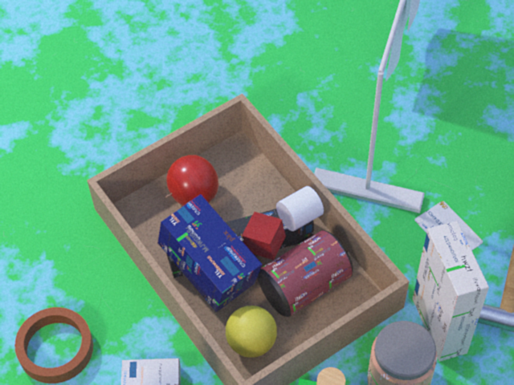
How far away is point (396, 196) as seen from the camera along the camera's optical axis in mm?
1558

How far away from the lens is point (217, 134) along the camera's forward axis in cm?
160.5

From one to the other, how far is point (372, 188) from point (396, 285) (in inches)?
7.95

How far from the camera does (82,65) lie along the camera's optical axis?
171.7cm

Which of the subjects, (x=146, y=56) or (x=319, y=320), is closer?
(x=319, y=320)

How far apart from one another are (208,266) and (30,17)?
2.023 ft

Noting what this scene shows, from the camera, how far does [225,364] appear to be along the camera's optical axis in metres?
1.35

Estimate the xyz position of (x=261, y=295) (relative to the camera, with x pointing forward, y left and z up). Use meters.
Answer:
(1.485, -0.006, -0.140)

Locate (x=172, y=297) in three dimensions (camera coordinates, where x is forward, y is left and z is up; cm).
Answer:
(141.4, 10.9, -13.5)

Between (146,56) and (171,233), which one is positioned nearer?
(171,233)

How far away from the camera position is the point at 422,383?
1336 mm

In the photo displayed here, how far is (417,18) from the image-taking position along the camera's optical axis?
1.76 meters

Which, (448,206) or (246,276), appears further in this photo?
(448,206)

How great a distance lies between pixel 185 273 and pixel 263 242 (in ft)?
0.38

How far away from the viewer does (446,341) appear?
4.527 feet

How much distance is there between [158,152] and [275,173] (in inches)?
6.90

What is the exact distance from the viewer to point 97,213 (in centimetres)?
156.6
